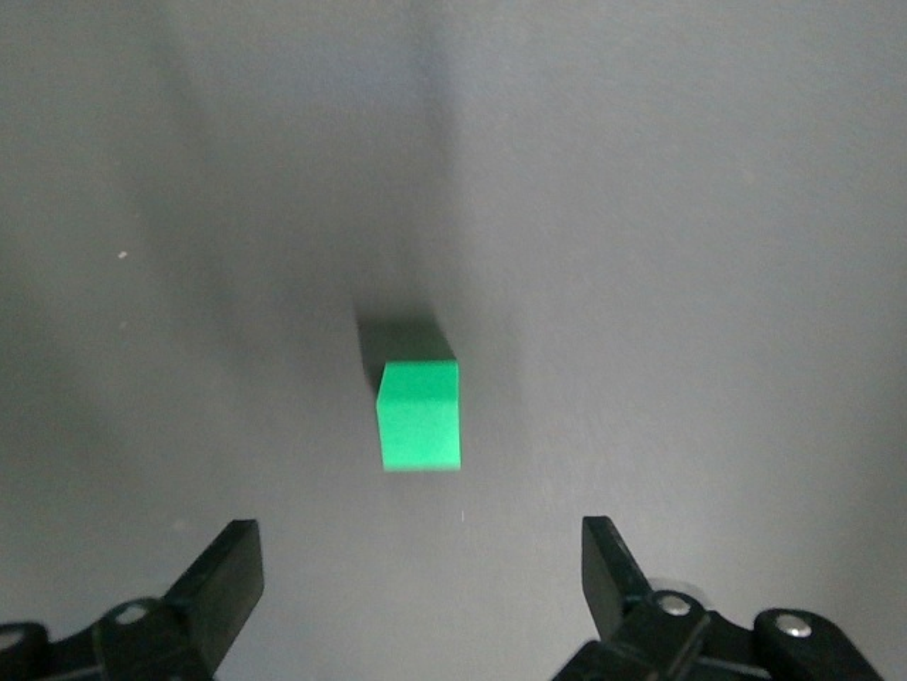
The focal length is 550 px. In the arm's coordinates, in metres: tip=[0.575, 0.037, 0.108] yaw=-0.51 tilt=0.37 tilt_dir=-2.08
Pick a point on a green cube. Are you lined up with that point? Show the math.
Green cube: at (417, 405)
Going straight down, the gripper lands at: (432, 408)
Error right in the image: about -0.007 m
Error up in the image: about 0.002 m
Image right, in the arm's axes = (cos(yaw), sin(yaw)) = (cos(-0.51), sin(-0.51)) = (0.873, -0.488)
Image up, in the arm's axes = (-sin(yaw), cos(yaw)) = (0.488, 0.873)
Move = error right * image right + error up * image up = -0.007 * (0.873, -0.488) + 0.002 * (0.488, 0.873) = (-0.005, 0.005) m
Goal = tip + move = (0.575, 0.037) + (-0.005, 0.005) = (0.570, 0.042) m
Length of the move = sqrt((-0.005)^2 + 0.005^2) = 0.007 m
Lined up (within 0.02 m)? 0.007 < 0.02, so yes
